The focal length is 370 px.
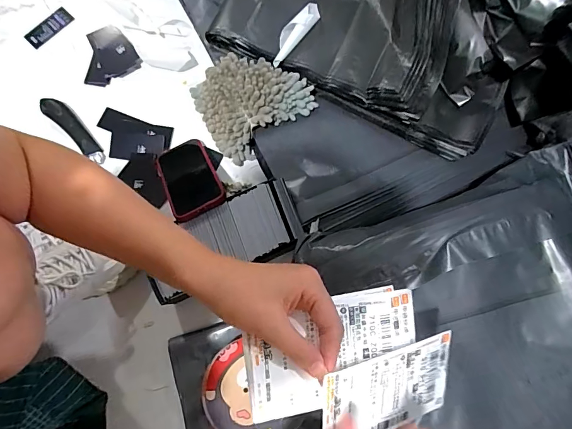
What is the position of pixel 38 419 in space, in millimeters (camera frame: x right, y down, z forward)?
(-234, 194, 353)

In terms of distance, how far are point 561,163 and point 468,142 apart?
0.440 ft

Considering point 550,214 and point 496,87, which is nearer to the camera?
point 550,214

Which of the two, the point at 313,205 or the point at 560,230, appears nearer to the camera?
the point at 560,230

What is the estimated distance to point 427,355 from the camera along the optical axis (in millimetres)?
314

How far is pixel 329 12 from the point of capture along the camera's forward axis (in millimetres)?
619

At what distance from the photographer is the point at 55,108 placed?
2.023 feet

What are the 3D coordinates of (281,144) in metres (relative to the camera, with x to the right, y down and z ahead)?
(-0.007, -0.107, 0.575)

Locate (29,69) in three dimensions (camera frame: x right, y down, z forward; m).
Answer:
(-0.456, -0.259, 0.664)

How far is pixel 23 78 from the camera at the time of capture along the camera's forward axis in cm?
66.8

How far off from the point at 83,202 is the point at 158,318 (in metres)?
0.306

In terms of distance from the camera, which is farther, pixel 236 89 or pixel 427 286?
pixel 236 89

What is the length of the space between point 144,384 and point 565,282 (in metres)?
0.553

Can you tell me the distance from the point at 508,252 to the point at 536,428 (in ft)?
0.602

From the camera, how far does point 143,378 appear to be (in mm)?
544

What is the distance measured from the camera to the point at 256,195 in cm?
52.7

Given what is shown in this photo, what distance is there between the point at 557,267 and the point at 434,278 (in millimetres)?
132

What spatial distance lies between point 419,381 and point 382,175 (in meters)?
0.329

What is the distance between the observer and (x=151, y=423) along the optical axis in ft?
1.745

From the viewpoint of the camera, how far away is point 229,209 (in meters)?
0.524

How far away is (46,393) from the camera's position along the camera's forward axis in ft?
1.189
